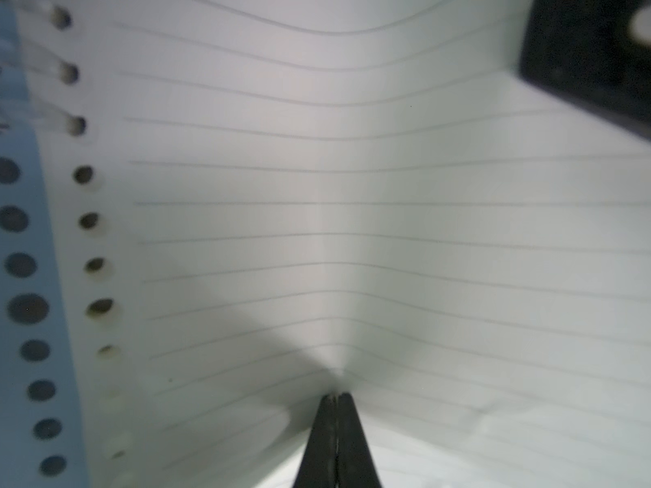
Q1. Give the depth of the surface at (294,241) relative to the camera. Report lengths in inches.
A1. ~3.3in

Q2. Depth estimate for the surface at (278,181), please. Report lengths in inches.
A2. ~3.1in

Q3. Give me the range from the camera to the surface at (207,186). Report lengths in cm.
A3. ~7.5cm

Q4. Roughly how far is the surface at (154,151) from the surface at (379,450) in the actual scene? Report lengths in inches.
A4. ~4.4in

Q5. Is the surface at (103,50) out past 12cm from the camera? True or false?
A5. false

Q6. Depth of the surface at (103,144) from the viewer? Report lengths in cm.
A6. ~6.8cm

